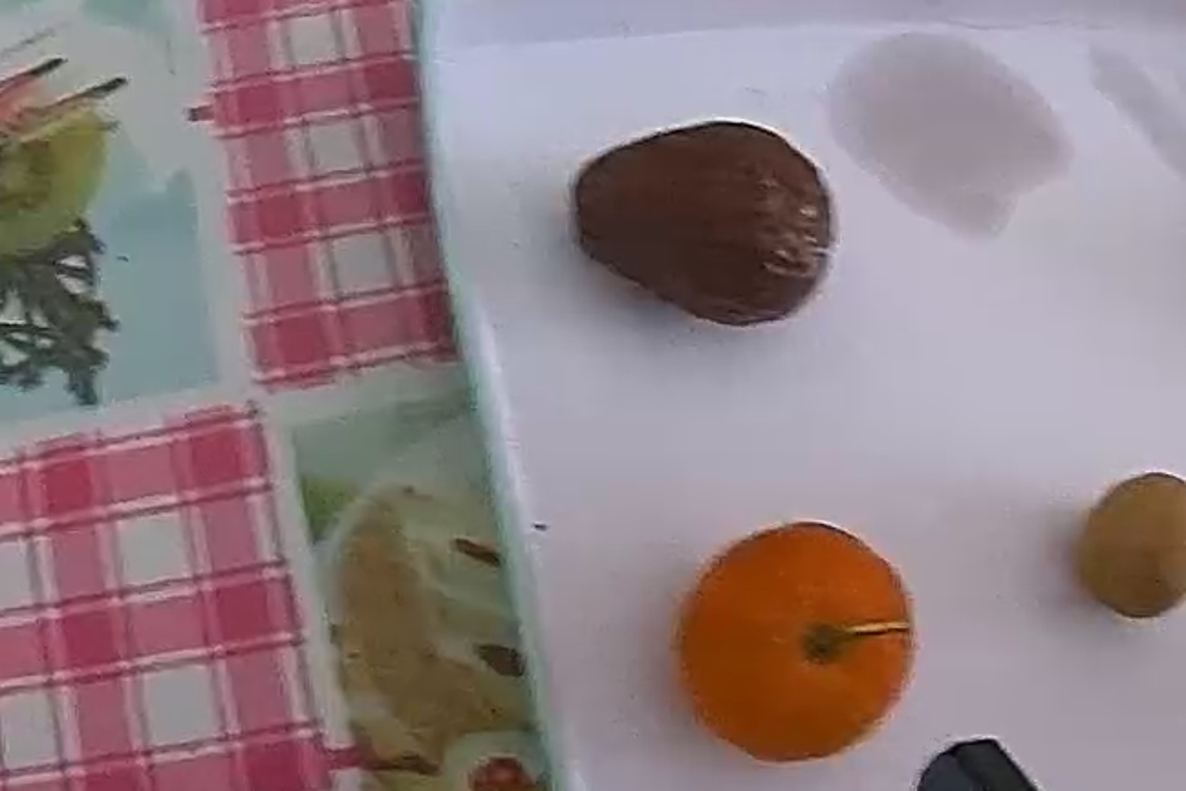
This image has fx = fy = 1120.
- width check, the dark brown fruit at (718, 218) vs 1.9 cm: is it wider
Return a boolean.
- true
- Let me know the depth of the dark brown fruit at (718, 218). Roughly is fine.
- 18 cm
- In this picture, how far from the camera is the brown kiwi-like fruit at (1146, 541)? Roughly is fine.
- 16 cm
